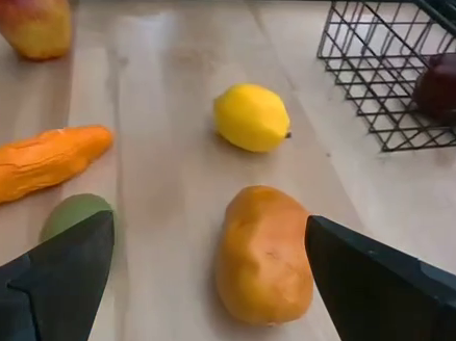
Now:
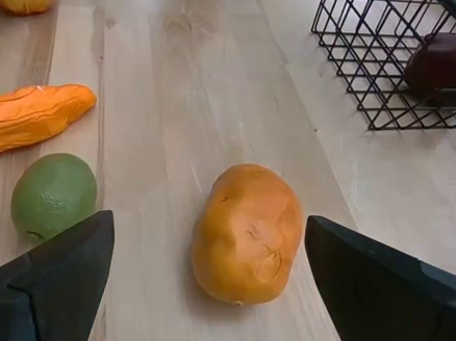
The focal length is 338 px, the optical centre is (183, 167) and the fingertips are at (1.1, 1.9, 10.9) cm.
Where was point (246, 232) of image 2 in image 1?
[267, 254]
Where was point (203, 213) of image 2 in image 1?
[222, 240]
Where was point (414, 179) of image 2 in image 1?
[433, 199]
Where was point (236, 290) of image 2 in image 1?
[264, 313]
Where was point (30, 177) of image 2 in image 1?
[54, 217]
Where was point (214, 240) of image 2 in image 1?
[239, 265]
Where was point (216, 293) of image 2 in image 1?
[246, 317]
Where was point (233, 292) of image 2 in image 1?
[261, 315]
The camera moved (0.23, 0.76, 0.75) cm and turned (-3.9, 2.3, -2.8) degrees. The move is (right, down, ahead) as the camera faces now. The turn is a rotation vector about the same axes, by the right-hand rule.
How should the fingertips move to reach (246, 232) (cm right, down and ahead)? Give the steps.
Same point in image 1: (267, 254)
Lens distortion: small
Corrected for the turn = (267, 254) rotated by (3.9, -2.3, 2.8) degrees = (248, 233)
Disparity in x = 248 - 246 = 2 px, too small to triangulate
Depth by eye ~ 18.0 cm
Right of the camera = (x - centre x) * depth / focal length = (246 - 183) * 18.0 / 338 = 3.4 cm
Down from the camera = (y - centre y) * depth / focal length = (232 - 167) * 18.0 / 338 = 3.5 cm
From the fingertips = (right, down, depth) - fingertips = (3.4, 3.5, 18.0) - (1.1, 1.9, 10.9) = (2.3, 1.6, 7.1) cm
Between the fingers? no
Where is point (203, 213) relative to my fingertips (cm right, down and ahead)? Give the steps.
Same point in image 1: (222, 240)
Lens distortion: small
Corrected for the turn = (222, 240) rotated by (3.9, -2.3, 2.8) degrees = (205, 217)
Disparity in y = 217 - 213 = 4 px, too small to triangulate
Depth by eye ~ 19.7 cm
Right of the camera = (x - centre x) * depth / focal length = (203 - 183) * 19.7 / 338 = 1.2 cm
Down from the camera = (y - centre y) * depth / focal length = (213 - 167) * 19.7 / 338 = 2.7 cm
From the fingertips = (right, down, depth) - fingertips = (1.2, 2.7, 19.7) - (1.1, 1.9, 10.9) = (0.1, 0.8, 8.8) cm
Between the fingers? no
